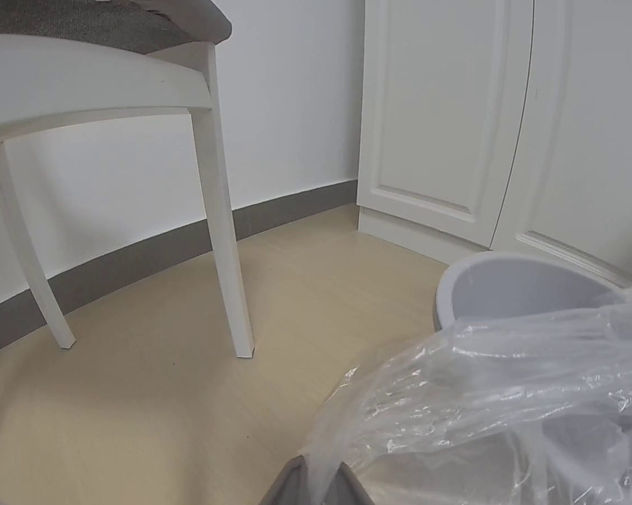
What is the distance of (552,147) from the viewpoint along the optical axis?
0.466 m

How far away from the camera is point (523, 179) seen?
52.7 cm

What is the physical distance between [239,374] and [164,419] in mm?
129

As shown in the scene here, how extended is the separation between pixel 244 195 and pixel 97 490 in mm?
750

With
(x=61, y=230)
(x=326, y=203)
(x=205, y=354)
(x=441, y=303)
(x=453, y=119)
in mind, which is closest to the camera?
(x=441, y=303)

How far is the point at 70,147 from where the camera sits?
46.2 cm

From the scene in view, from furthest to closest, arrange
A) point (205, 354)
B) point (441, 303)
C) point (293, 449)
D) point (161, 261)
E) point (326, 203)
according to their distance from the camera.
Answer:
point (326, 203) > point (161, 261) > point (205, 354) > point (293, 449) > point (441, 303)

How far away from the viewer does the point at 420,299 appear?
22.86 inches

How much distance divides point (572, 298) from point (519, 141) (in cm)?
43.9

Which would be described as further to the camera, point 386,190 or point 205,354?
point 386,190

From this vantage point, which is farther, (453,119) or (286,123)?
(286,123)

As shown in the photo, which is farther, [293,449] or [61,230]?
[61,230]

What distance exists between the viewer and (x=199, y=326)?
49.5 centimetres

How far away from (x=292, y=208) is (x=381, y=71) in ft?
1.598

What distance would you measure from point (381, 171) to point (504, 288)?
0.599 meters

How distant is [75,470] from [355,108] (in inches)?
47.80

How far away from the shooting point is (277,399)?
1.169 ft

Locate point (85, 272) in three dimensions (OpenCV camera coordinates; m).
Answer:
(-0.517, 0.023, 0.539)

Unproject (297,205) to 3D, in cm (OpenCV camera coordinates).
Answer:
(-6.3, -15.9, 97.6)

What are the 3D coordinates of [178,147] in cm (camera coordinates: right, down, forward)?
(-31.9, -25.9, 63.8)

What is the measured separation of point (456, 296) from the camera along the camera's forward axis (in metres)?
0.191

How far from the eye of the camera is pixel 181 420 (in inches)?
12.44

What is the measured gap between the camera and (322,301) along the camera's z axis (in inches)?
22.59
